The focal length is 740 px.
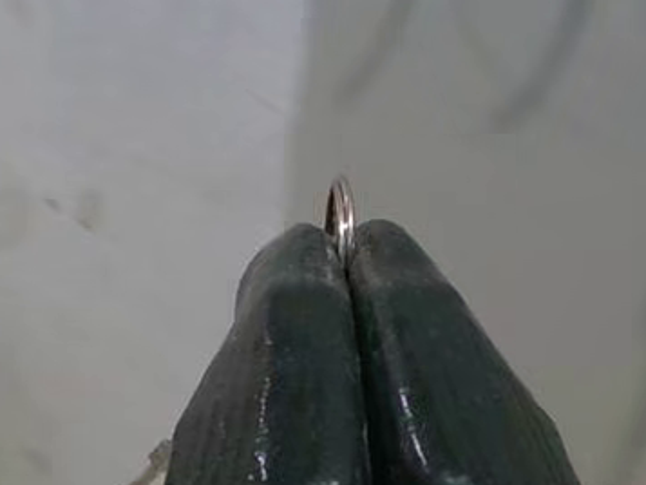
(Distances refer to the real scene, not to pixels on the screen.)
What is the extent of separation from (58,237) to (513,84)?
306 mm

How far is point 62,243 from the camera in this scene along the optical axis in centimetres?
43.9

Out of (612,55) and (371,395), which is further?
(612,55)

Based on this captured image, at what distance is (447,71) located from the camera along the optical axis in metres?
0.249

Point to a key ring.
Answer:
(339, 207)

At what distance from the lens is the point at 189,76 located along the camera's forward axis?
34.1 cm

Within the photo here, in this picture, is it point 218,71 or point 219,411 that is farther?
point 218,71

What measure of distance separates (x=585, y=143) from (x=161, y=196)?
215 millimetres

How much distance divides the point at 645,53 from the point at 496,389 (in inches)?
6.83

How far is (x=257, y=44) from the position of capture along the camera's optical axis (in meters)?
0.309

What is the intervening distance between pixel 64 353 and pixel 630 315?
13.64 inches

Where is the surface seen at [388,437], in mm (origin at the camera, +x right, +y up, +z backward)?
(5, -16, -62)

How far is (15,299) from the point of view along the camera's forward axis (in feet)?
1.604

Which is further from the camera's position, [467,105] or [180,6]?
[180,6]

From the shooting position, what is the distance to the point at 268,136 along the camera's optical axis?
0.313 m

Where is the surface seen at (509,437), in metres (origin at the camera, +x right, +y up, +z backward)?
(0.015, -0.016, -0.062)

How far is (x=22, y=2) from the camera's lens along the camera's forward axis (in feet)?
1.408

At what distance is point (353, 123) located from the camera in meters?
0.280
